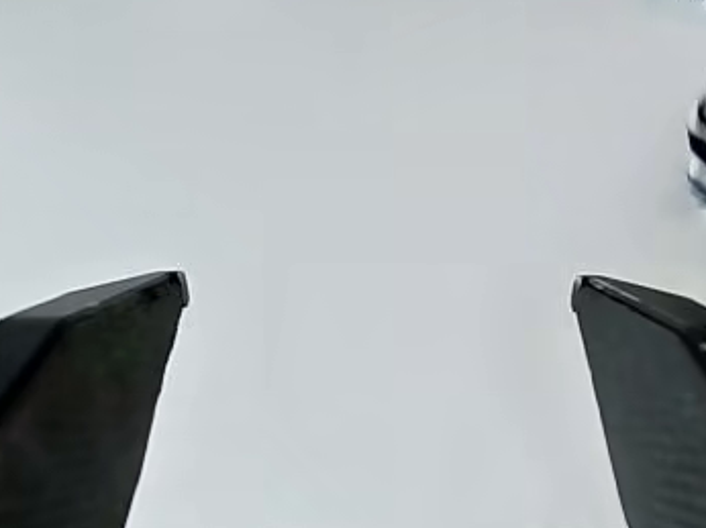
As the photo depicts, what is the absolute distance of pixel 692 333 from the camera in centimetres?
6.5

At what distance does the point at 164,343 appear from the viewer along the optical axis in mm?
96

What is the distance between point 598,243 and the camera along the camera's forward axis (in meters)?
0.148

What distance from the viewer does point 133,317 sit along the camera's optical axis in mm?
86

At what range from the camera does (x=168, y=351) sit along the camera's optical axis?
9.7cm

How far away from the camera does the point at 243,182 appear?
194 millimetres

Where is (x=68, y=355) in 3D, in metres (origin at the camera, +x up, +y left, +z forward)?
(-0.010, 0.031, 0.071)

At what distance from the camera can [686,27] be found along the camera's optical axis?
0.169m

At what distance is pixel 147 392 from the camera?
91mm

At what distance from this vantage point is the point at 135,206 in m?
0.202
